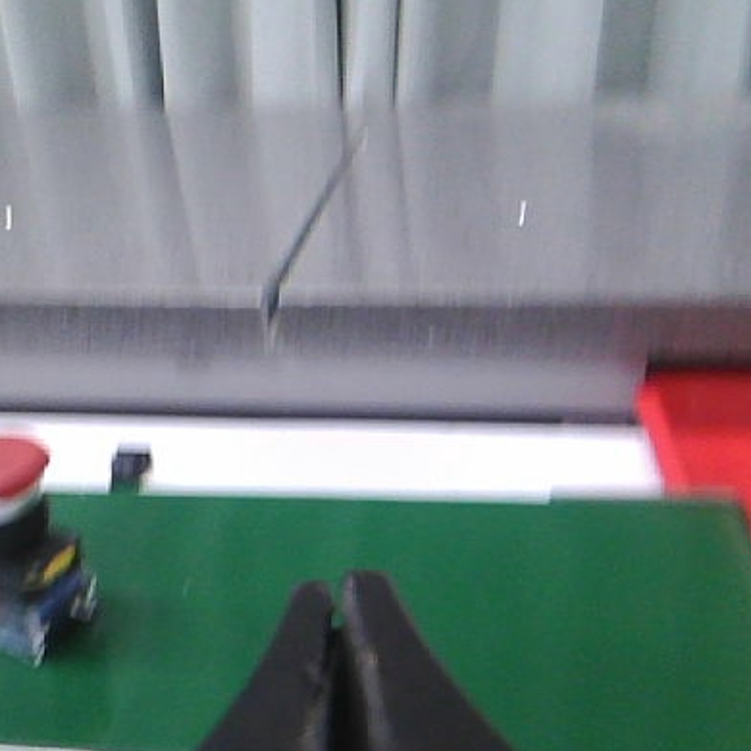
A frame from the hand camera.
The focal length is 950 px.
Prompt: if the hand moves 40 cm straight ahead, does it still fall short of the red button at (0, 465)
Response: No.

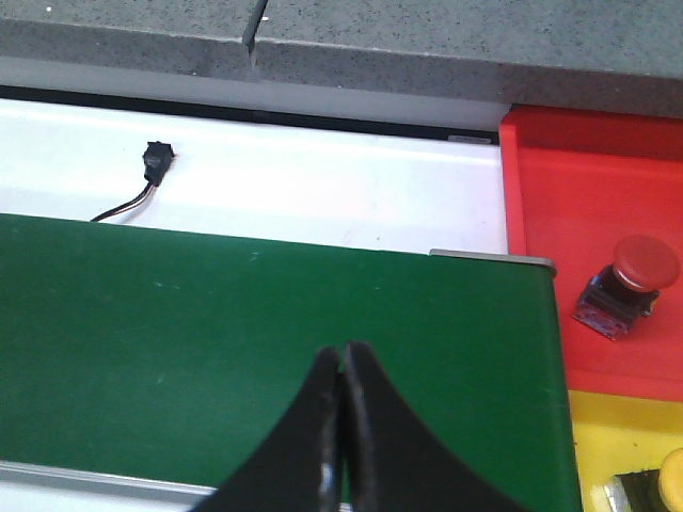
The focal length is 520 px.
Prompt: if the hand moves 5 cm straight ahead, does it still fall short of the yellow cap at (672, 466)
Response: Yes.

